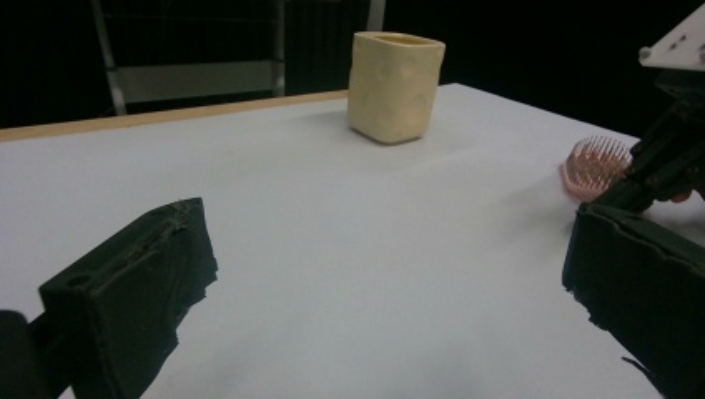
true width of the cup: 10 cm
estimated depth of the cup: 36 cm
